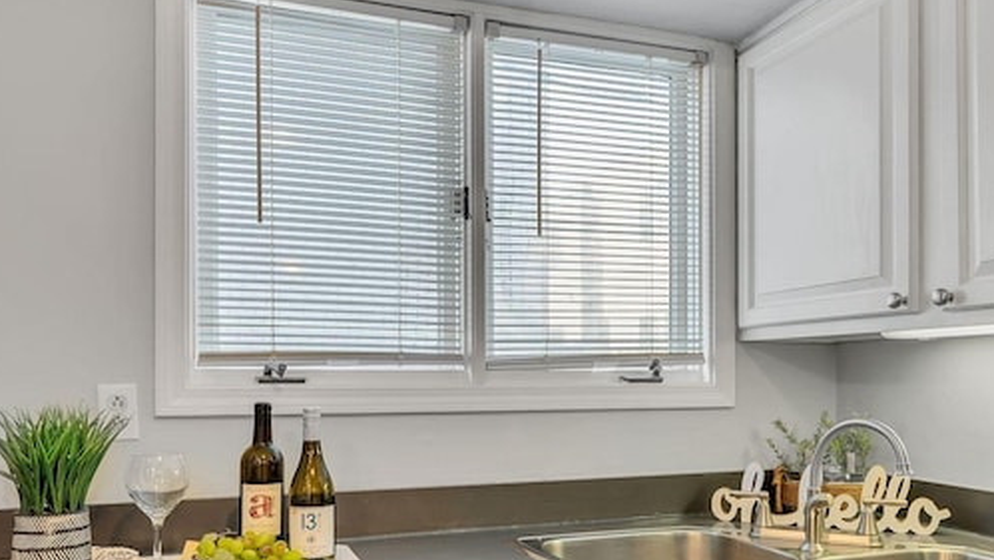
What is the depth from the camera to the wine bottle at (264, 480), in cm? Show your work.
Edge pixels: (261, 402), (261, 539)
True span across the view ≈ 26.6 cm
Span in pixels = 539 - 402 = 137 px
Focal length ≈ 890 px
Distance = focal length × true span / span in pixels = 890 × 26.6 / 137 = 172.8 cm
